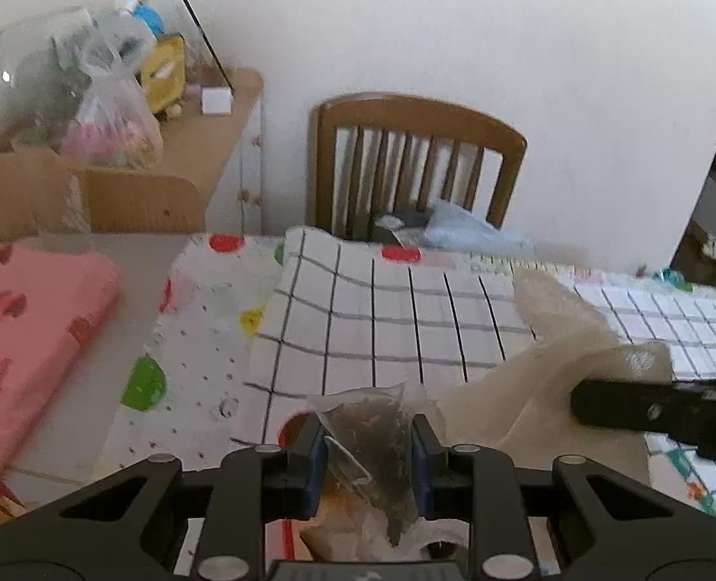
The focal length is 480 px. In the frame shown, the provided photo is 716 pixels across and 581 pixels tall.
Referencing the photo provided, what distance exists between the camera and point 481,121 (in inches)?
37.52

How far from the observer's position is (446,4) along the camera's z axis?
3.013ft

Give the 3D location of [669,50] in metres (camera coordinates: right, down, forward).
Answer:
(0.797, -0.634, 0.951)

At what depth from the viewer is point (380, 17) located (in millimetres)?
935

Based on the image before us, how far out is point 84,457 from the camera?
28.4 centimetres

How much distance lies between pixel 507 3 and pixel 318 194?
2.066ft

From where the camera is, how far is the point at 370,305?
44.4 centimetres

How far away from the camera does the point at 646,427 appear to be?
139mm

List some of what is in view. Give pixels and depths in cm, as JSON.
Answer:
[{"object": "wooden chair", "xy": [417, 164], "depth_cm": 109.3}, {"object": "cluttered wooden side cabinet", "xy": [170, 153], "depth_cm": 64.4}, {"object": "folded pink cloth", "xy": [2, 332], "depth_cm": 34.0}, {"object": "checked tablecloth", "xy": [437, 306], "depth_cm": 45.6}]

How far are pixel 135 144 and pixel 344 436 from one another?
0.565 meters

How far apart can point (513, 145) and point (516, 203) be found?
300 mm

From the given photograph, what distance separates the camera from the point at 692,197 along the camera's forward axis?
3.994 feet

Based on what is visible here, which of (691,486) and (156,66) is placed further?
(156,66)

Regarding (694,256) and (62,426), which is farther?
(694,256)

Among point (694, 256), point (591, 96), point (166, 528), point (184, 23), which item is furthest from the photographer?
point (694, 256)

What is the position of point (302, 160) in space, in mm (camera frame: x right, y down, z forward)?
(-133, -312, 1126)

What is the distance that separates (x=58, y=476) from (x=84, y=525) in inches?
10.77

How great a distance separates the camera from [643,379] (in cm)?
15.3
